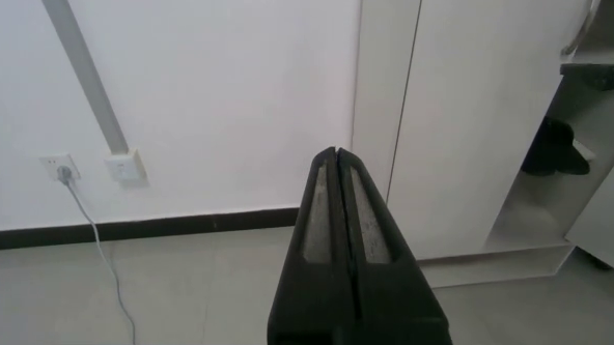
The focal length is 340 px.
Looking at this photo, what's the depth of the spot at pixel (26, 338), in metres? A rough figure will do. 0.86 m
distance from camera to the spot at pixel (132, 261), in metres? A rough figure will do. 1.02 m
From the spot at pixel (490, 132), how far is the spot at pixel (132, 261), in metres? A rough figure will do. 1.02 m
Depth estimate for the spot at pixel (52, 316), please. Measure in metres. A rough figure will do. 0.90 m
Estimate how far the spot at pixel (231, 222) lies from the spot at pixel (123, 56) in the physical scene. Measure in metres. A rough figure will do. 0.55 m
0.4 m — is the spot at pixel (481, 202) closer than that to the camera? no
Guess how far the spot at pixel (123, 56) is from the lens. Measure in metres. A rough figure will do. 0.77 m
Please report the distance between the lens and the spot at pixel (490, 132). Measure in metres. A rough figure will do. 0.64 m
